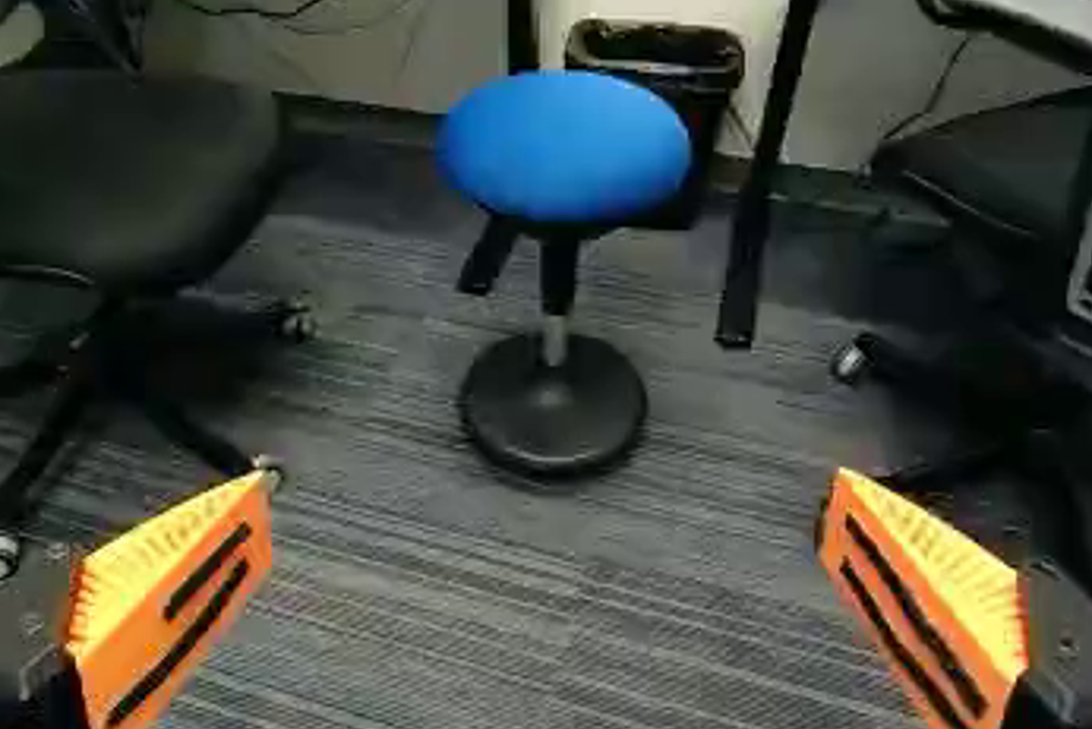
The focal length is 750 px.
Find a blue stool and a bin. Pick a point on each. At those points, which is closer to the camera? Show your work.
Blue stool: at (566, 156), depth ≈ 88.5 cm
Bin: at (692, 67), depth ≈ 153.3 cm
Comparison: 88.5 < 153.3
Answer: blue stool
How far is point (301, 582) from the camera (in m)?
1.099
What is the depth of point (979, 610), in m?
0.129
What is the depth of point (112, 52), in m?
1.163
